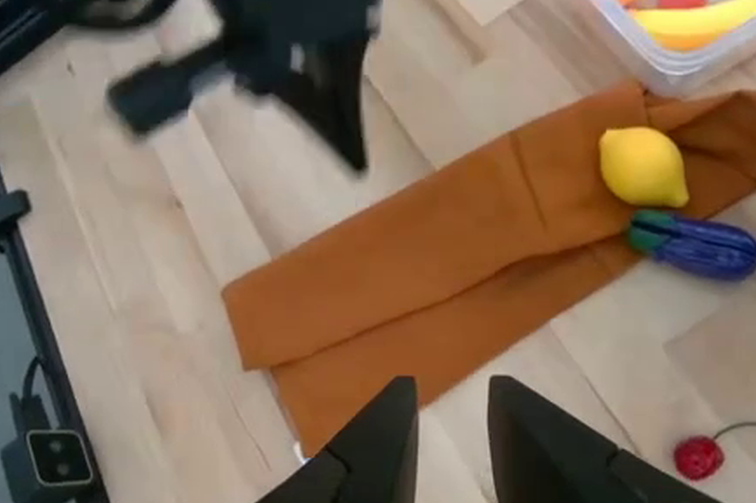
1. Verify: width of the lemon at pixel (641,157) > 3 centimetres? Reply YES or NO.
YES
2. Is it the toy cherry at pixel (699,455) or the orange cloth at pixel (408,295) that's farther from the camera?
the orange cloth
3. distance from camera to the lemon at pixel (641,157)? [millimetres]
335 millimetres
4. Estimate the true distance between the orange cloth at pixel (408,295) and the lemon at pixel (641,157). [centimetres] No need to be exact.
17 centimetres
